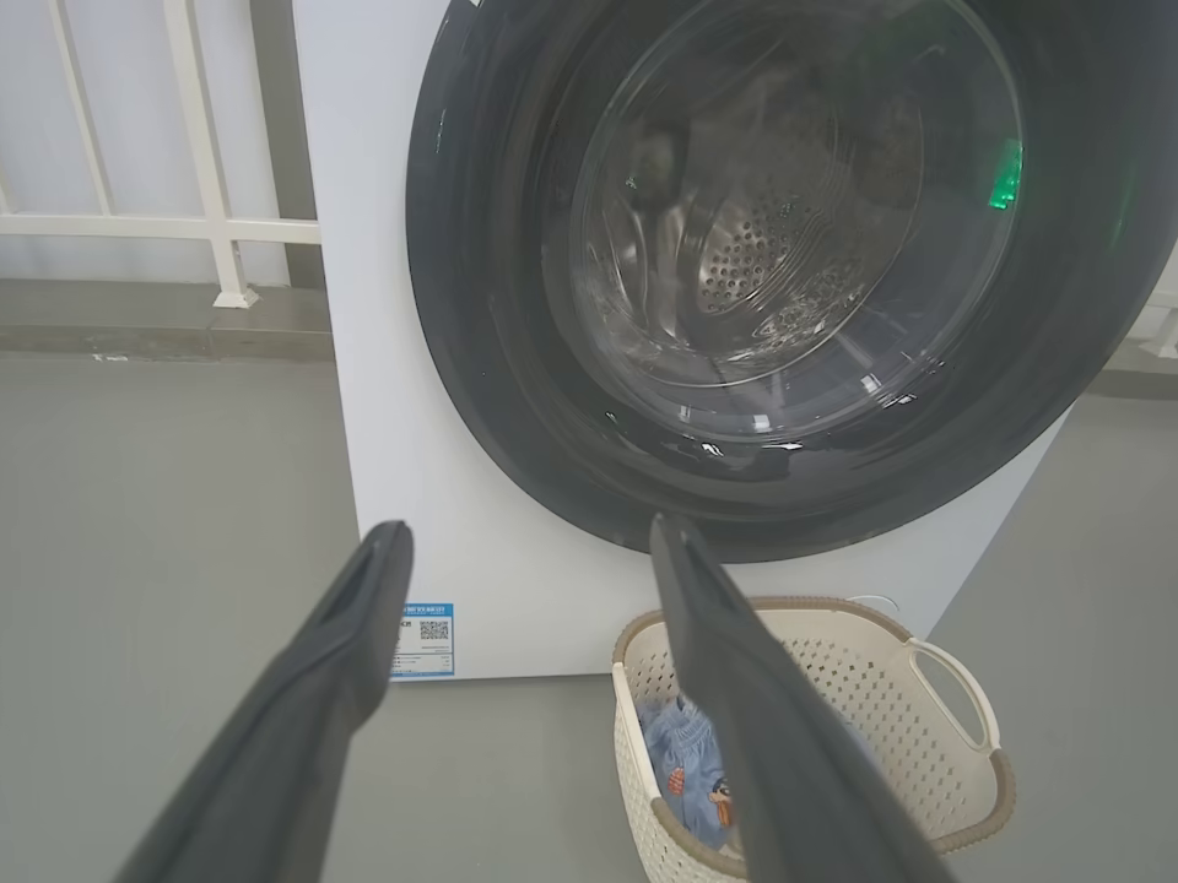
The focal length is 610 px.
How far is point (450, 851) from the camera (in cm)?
48.0
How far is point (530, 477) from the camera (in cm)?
42.3
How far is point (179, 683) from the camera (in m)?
0.58
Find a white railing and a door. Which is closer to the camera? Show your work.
White railing: pixel (34, 223), depth ≈ 102.8 cm
Door: pixel (490, 318), depth ≈ 36.9 cm
Comparison: 36.9 < 102.8
Answer: door
